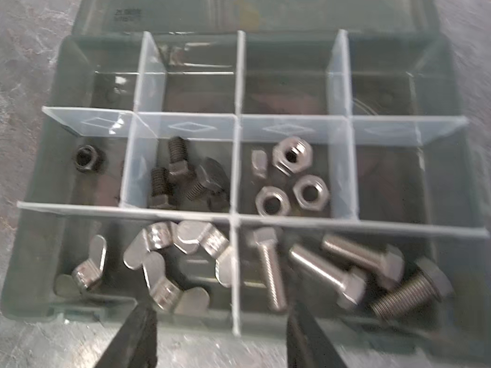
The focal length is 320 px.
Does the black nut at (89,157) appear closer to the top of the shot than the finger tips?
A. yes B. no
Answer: A
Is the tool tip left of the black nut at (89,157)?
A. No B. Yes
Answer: A
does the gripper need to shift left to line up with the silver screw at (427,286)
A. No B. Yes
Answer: A
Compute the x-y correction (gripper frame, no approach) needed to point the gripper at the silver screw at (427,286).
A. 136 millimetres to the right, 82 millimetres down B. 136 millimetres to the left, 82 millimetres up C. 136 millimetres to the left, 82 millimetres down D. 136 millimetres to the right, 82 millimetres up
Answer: A
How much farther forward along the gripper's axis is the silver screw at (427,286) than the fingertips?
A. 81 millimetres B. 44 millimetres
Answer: A
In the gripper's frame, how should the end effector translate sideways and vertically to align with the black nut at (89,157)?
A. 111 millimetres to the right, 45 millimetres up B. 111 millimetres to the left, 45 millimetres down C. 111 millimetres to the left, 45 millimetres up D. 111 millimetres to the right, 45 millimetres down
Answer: B
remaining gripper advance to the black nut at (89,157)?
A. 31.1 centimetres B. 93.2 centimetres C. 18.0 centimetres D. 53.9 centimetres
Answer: C
